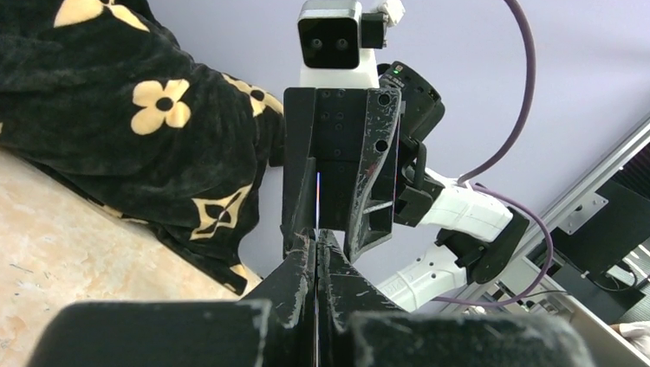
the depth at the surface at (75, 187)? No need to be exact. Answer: Around 0.60 m.
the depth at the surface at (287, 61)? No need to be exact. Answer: Around 0.81 m.
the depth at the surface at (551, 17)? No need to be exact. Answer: Around 0.74 m.
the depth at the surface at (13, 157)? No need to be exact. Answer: Around 0.55 m.
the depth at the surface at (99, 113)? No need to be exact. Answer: Around 0.54 m.
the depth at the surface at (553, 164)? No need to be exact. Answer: Around 0.79 m.
